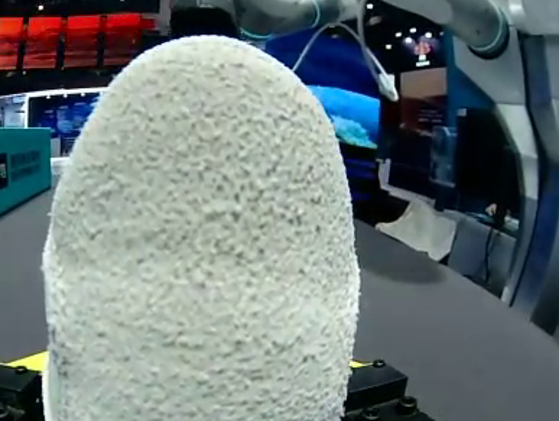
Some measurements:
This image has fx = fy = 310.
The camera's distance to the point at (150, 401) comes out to 3.8 cm.
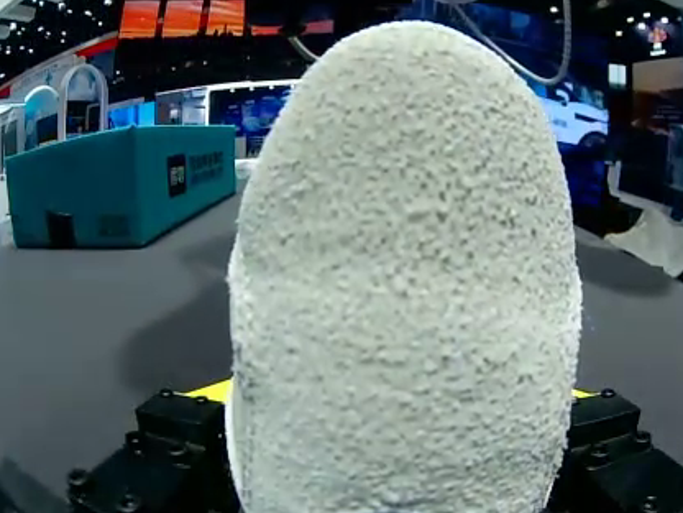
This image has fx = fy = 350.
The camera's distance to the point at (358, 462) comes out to 4.8 cm.
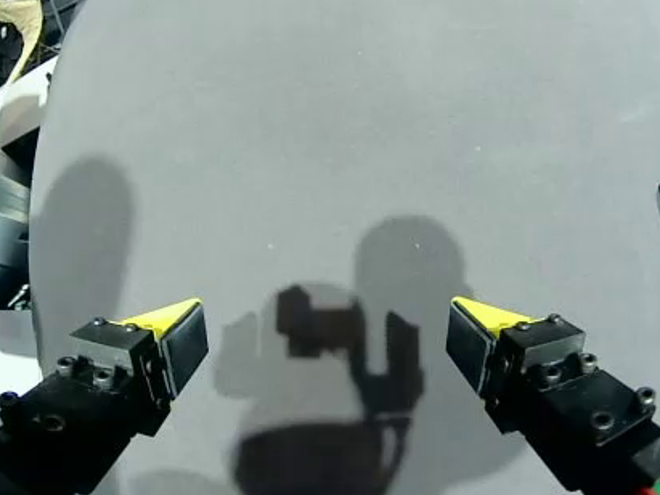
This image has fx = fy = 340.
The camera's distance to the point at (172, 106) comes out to 25.2 cm.
